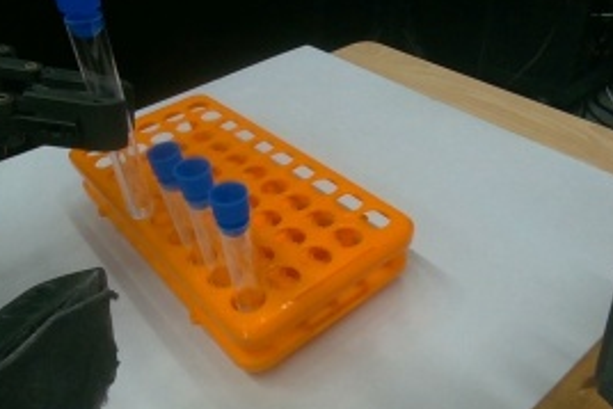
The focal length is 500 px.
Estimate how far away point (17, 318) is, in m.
0.069
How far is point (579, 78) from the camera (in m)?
1.546
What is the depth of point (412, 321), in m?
0.293
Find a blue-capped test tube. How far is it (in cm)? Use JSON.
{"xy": [190, 172], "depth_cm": 21.6}
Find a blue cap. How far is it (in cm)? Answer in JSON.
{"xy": [227, 195], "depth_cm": 20.8}
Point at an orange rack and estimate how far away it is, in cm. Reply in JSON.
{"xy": [330, 234], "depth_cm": 28.1}
